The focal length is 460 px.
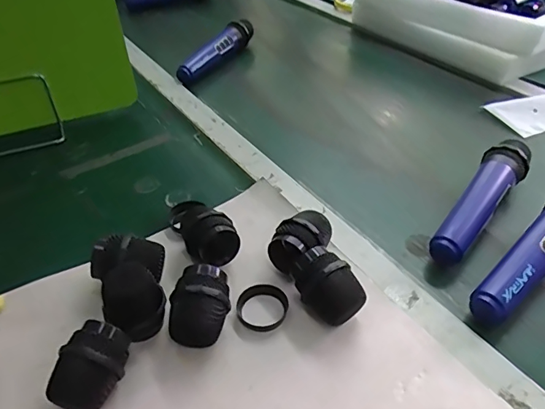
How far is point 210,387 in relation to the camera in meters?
0.35

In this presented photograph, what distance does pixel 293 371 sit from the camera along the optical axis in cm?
36.0

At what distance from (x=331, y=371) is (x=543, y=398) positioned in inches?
6.09

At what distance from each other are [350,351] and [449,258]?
5.45 inches

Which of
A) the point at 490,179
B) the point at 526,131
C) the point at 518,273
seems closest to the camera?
the point at 518,273

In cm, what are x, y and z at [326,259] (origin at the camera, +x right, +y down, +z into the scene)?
(4.5, 4.5, 37.9)

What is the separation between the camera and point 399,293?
41.4 centimetres

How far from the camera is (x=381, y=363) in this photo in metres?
0.36

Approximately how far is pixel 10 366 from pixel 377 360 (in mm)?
294

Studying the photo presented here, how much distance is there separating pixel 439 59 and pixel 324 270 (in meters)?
0.60

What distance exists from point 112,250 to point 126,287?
62mm

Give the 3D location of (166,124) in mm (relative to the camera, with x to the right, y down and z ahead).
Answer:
(-147, -111, 641)

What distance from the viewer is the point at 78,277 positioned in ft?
1.44

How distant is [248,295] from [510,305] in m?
0.22

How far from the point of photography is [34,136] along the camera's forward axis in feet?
2.13

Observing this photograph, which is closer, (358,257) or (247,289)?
(247,289)

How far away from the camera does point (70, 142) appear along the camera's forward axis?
632mm

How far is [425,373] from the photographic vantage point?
0.35 meters

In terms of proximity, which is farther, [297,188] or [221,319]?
[297,188]

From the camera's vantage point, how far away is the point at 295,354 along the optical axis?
37.3 centimetres

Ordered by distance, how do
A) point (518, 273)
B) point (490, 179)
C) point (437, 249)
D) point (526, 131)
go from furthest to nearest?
point (526, 131), point (490, 179), point (437, 249), point (518, 273)

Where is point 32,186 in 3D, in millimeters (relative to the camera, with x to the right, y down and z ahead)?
(-298, -22, 574)

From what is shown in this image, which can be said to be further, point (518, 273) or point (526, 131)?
point (526, 131)
